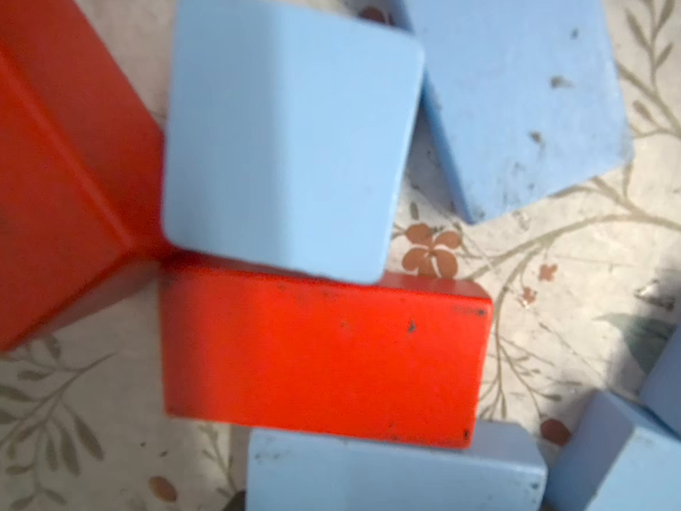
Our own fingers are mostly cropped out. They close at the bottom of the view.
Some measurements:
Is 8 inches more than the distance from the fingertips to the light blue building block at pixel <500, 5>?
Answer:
Yep
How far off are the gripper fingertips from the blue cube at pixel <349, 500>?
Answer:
~2.4 centimetres
